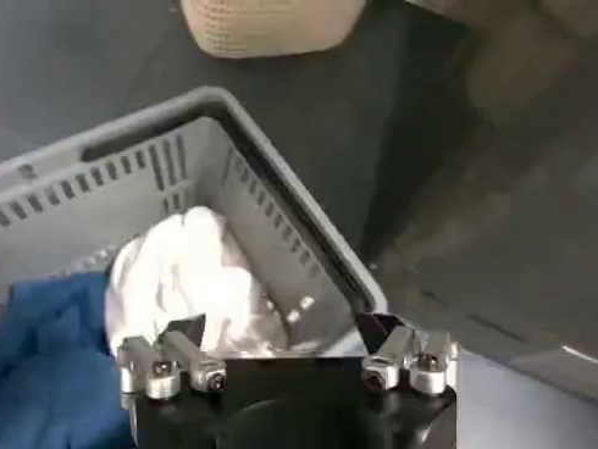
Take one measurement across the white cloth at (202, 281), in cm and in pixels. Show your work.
Real size ≈ 20.3 cm
Edge pixels: (109, 279), (258, 283)
Apparent size = √((258 − 109)² + (283 − 279)²) = 149 px
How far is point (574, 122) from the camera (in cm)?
27.5
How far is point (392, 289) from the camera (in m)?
0.543
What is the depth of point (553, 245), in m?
0.355
